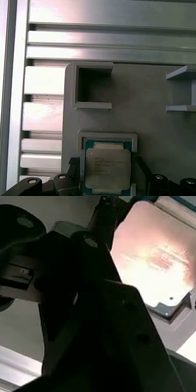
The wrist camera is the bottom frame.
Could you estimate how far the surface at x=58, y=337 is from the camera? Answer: 104 mm
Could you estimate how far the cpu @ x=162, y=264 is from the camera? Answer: 149 mm
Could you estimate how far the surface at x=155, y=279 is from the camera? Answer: 154 mm
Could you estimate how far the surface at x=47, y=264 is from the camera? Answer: 107 mm
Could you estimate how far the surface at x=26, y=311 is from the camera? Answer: 194 mm
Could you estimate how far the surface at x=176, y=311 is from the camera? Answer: 169 mm
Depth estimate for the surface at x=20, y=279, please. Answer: 106 mm
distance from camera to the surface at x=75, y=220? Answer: 158 mm
